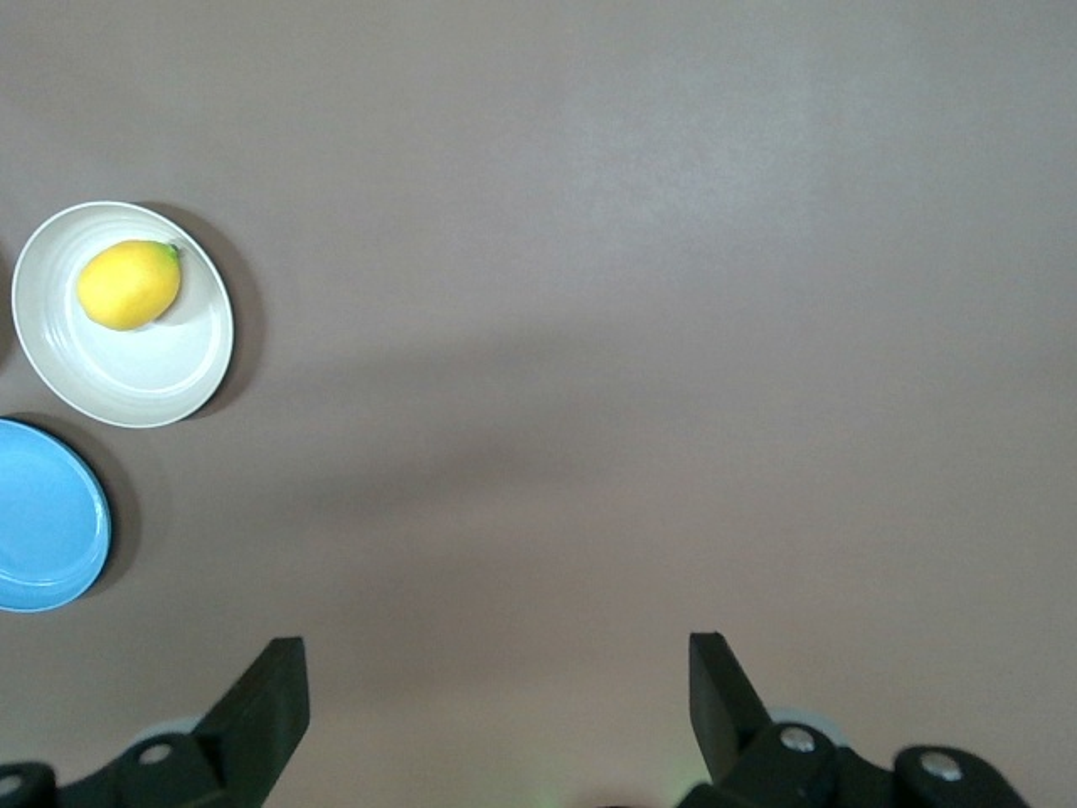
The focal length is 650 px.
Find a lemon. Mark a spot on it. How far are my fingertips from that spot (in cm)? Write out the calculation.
Where the fingertips would meet: pixel (499, 643), depth ≈ 16.4 cm
Lemon: pixel (128, 285), depth ≈ 52.2 cm
Ahead = object depth - fingertip depth = 52.2 - 16.4 = 35.8 cm
Right of the fingertips ≈ -32.4 cm
Down from the fingertips ≈ -15.8 cm
Distance = sqrt(ahead^2 + right^2 + down^2) = sqrt(35.8^2 + (-32.4)^2 + (-15.8)^2) = 50.8 cm
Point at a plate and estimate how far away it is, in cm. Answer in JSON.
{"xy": [152, 374], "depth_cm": 59.9}
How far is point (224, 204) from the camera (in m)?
0.563
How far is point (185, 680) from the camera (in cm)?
68.4
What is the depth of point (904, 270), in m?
0.539
